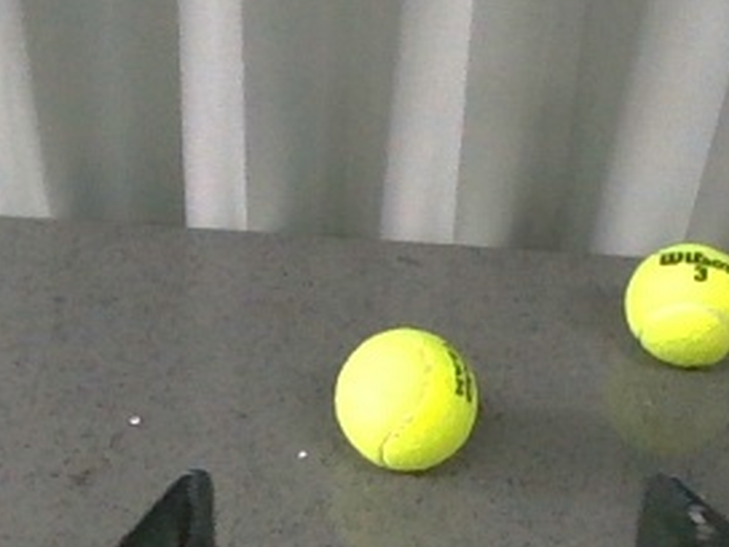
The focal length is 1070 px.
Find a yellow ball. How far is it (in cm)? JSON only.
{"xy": [687, 290], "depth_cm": 57.6}
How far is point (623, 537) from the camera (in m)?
0.49
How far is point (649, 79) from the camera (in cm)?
65.5
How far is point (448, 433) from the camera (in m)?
0.49
